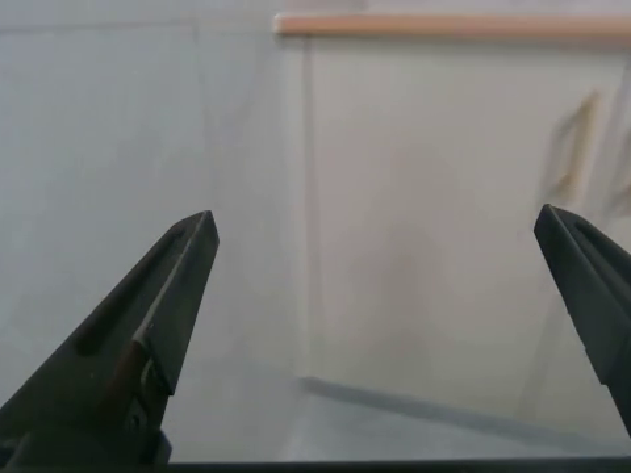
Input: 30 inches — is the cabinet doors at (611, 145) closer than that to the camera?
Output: yep
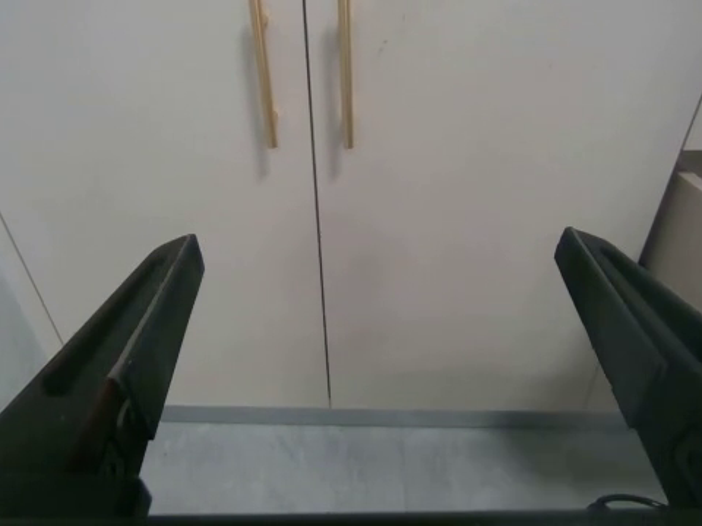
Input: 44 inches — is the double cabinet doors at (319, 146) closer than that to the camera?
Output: yep
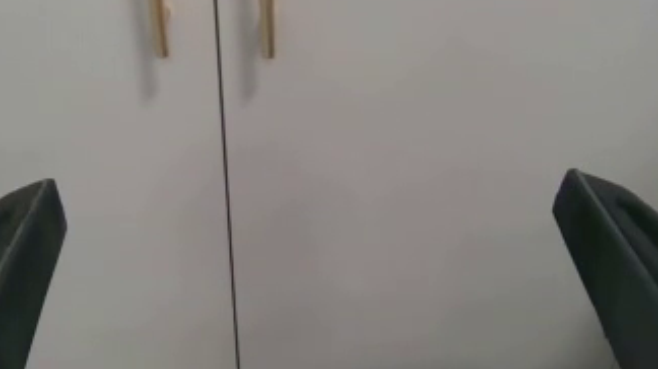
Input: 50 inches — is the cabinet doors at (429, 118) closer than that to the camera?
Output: yep
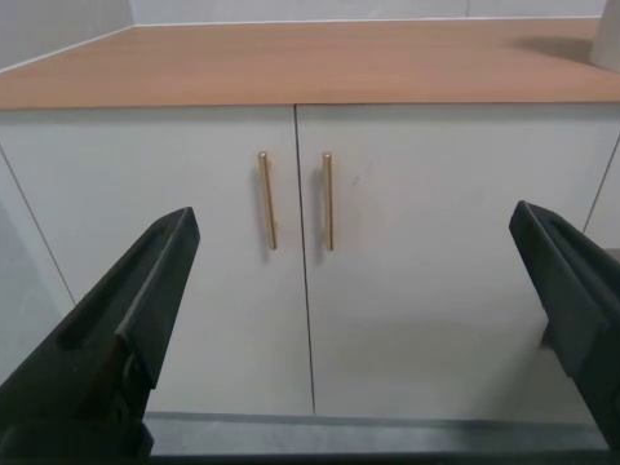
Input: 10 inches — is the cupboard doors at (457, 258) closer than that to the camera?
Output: nope
